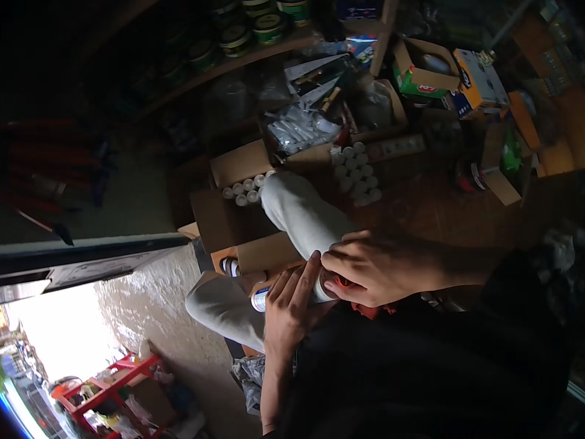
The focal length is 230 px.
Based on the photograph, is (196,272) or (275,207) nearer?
(275,207)

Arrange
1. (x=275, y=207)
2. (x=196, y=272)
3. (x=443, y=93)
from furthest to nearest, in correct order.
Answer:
1. (x=196, y=272)
2. (x=443, y=93)
3. (x=275, y=207)

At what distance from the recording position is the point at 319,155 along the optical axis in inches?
33.57

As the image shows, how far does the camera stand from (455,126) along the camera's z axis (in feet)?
2.650

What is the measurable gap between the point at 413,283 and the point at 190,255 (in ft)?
3.948

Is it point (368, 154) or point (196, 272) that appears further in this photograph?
point (196, 272)

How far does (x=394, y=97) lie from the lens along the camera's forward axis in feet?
2.618

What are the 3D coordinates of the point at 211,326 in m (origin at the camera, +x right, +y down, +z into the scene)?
(-0.230, 0.301, 0.556)

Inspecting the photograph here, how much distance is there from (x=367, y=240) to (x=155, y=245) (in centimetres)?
96.9

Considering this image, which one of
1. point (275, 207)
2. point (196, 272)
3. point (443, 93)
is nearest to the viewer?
point (275, 207)

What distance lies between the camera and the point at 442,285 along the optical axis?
199 millimetres

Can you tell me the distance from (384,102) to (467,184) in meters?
0.556

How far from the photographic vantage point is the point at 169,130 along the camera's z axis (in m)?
0.744

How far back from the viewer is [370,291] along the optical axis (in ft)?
0.748

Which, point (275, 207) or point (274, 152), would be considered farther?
point (274, 152)

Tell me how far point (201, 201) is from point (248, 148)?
0.274 m

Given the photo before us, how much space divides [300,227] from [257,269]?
38.1 centimetres

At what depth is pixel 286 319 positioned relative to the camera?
10.55 inches

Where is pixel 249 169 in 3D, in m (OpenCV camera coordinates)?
(-0.171, -0.200, 0.865)

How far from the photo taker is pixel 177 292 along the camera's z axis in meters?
1.177

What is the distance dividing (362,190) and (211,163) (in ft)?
2.034

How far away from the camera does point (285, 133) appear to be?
2.686 ft

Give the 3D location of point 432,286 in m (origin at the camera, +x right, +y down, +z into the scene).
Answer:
(0.152, 0.073, 0.203)
